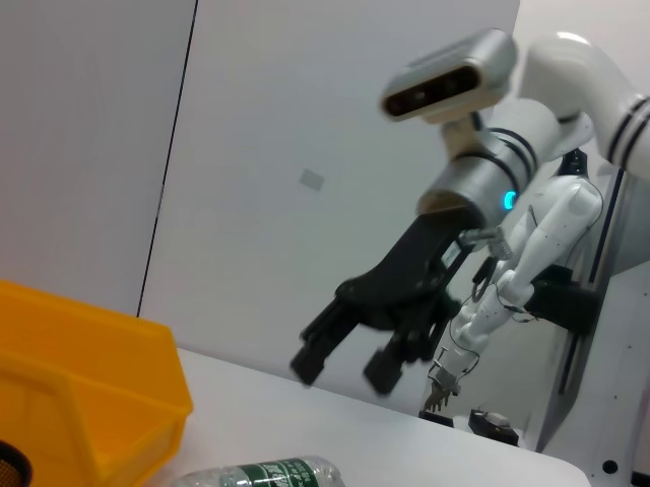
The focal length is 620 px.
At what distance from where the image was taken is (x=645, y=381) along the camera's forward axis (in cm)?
196.4

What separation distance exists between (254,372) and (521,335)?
1728 mm

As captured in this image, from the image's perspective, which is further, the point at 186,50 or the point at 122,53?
the point at 186,50

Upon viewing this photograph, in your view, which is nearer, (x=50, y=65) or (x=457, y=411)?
(x=50, y=65)

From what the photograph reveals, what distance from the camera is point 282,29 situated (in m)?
0.791

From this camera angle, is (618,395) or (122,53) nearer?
(122,53)

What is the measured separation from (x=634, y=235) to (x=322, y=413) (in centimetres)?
154.2

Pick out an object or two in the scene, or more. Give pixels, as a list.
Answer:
- bottle [264,474]
- yellow bin [81,386]

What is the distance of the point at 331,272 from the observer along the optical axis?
815 mm

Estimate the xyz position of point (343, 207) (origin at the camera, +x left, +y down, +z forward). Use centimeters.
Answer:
(-3.3, -5.1, 80.4)

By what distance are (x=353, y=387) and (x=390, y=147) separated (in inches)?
12.48

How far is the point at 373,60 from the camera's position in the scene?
779mm

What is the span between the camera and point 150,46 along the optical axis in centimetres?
72.1

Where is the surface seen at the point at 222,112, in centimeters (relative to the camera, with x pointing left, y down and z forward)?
(12.5, -17.7, 81.3)

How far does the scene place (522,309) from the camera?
6.423 feet

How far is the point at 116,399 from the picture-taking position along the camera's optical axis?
51.5cm

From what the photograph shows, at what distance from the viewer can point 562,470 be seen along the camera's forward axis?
0.708 metres

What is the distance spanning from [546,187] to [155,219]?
4.934 feet
